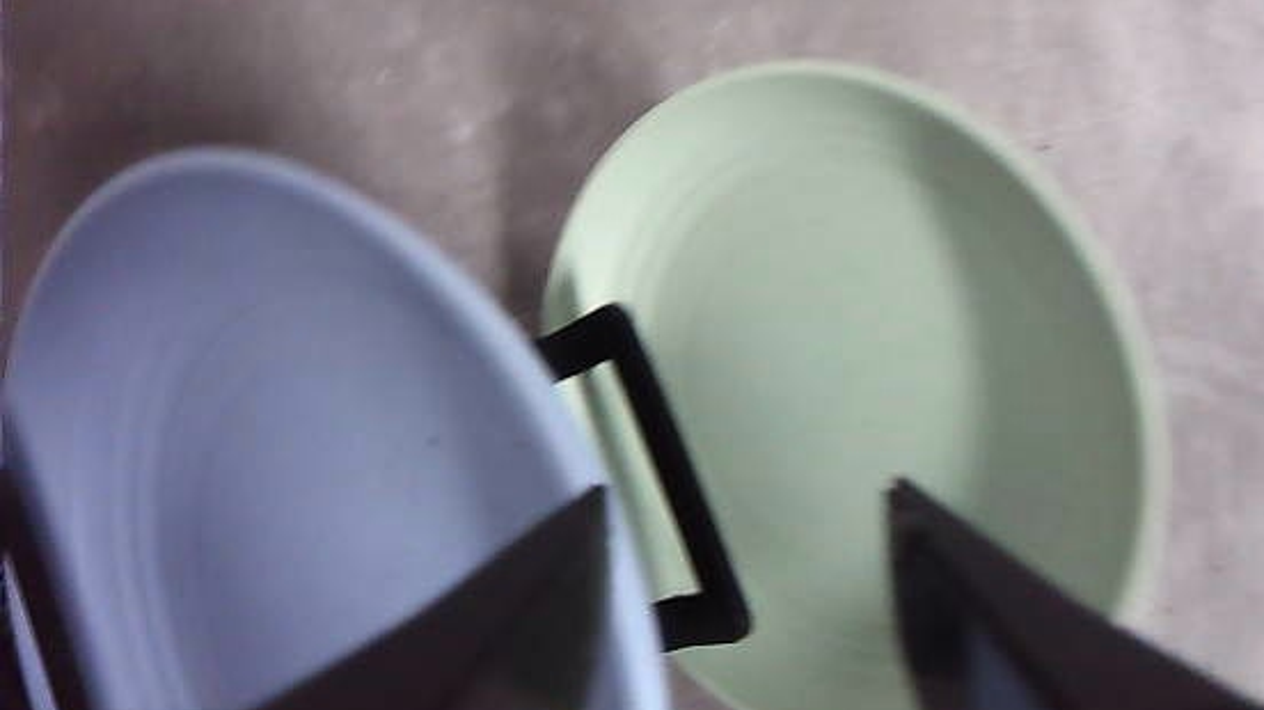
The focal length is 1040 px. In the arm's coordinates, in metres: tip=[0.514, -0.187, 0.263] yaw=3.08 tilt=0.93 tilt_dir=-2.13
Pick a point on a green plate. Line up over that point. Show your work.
Green plate: at (866, 298)
Going straight down, the gripper lands at: (316, 690)
Offset right in the picture ≈ 0.114 m
Offset up in the picture ≈ 0.104 m
Picture right, in the arm's axes = (cos(yaw), sin(yaw)) = (cos(3.08), sin(3.08)) = (-0.998, 0.062)
Picture up, in the arm's axes = (-sin(yaw), cos(yaw)) = (-0.062, -0.998)
Move = offset right · picture right + offset up · picture up = 0.114 · (-0.998, 0.062) + 0.104 · (-0.062, -0.998) = (-0.120, -0.097) m
New position = tip + move = (0.514, -0.187) + (-0.120, -0.097) = (0.394, -0.284) m
Distance to move = √((-0.120)² + (-0.097)²) = 0.154 m
Lined up to begin with (within 0.02 m)? 0.154 ≥ 0.02, so no
